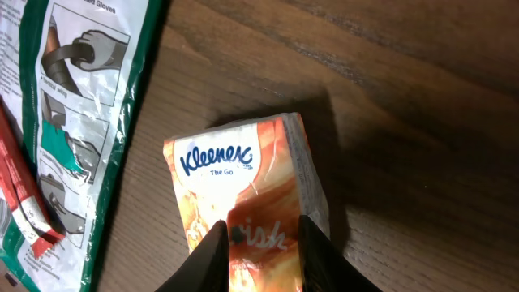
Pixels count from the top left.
Approach-axis distance from fingertips to the red packet near 19,186, please.
Options: 2.6in | 10.4in | 1.3in | 5.2in
2.6in
I'm aiming for the red packet near 19,186: left or right from here?
Options: right | left
left
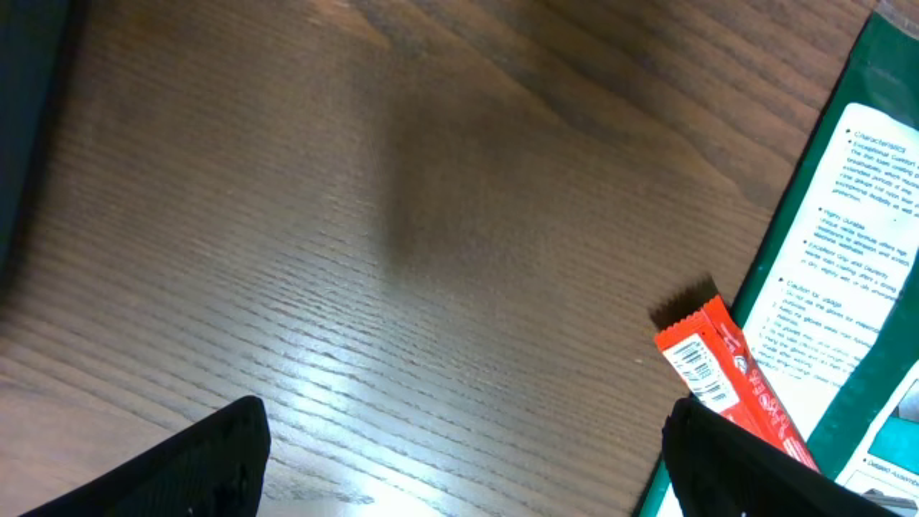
Approach-axis distance from fingertips to the red stick packet near 704,346, please.
Options: 1.2in | 3.3in | 2.0in
3.3in
I'm aiming for the red stick packet near 704,346: left or right from here?
Options: left | right
right
